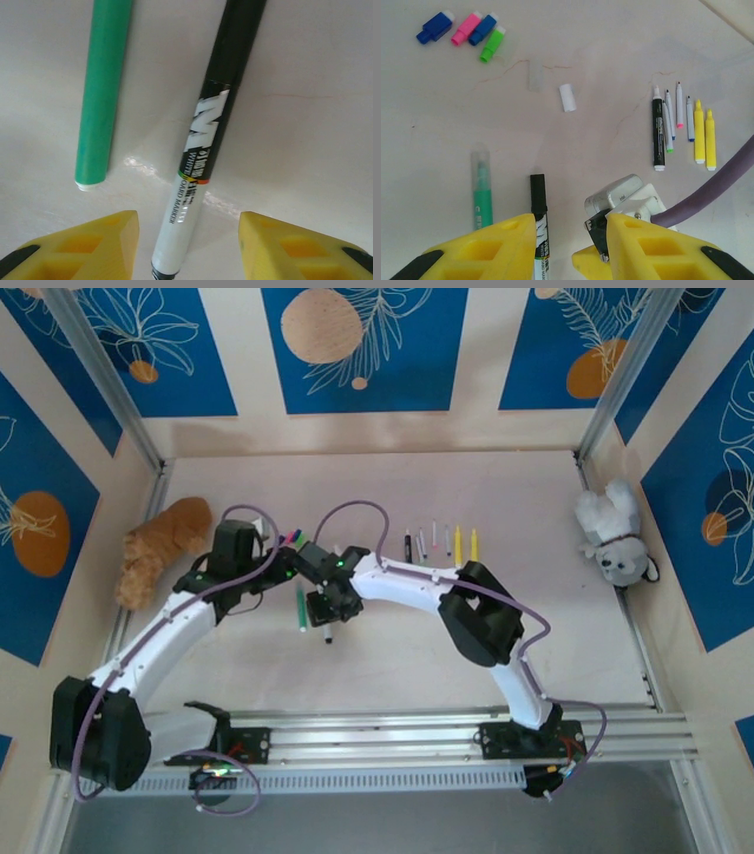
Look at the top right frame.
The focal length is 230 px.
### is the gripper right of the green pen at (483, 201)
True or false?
True

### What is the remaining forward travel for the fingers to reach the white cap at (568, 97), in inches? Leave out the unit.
7.7

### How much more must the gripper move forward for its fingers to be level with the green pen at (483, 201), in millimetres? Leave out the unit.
89

